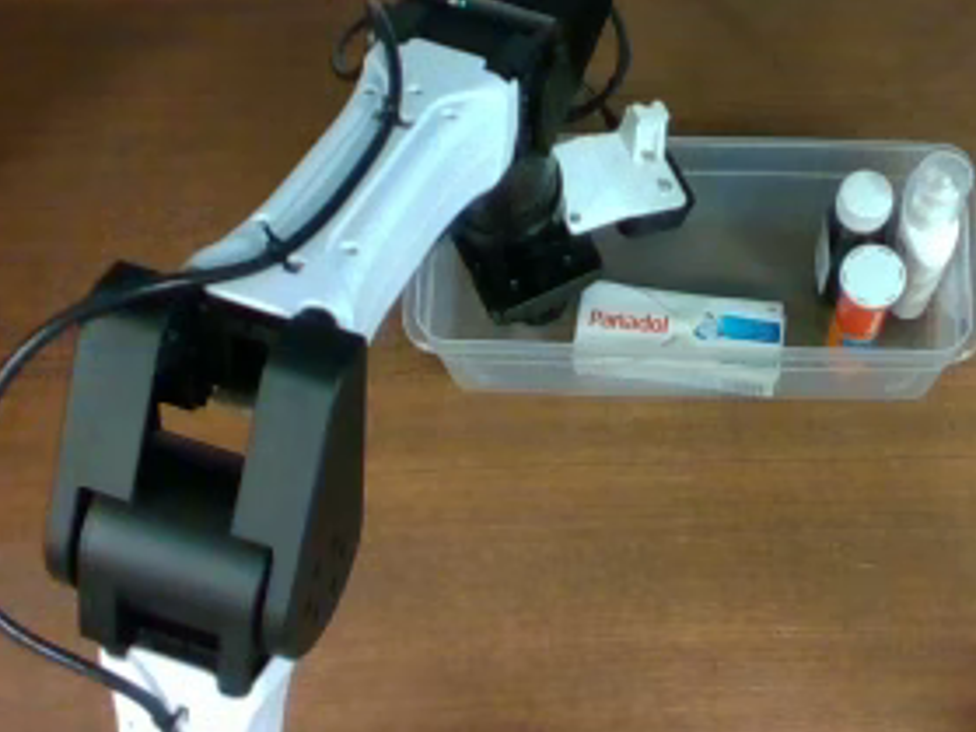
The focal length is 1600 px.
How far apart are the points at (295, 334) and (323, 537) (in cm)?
7.1
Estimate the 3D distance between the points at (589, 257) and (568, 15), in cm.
13.3
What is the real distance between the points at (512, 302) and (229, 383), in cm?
28.5
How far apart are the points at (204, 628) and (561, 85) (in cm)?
28.7
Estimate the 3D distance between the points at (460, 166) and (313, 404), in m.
0.157
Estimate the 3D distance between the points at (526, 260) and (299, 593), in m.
0.332
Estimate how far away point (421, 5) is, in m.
0.688
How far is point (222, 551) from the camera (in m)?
0.534
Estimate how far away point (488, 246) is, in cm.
82.4
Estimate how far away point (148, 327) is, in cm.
52.0
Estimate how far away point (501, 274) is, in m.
0.841
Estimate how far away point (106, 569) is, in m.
0.541
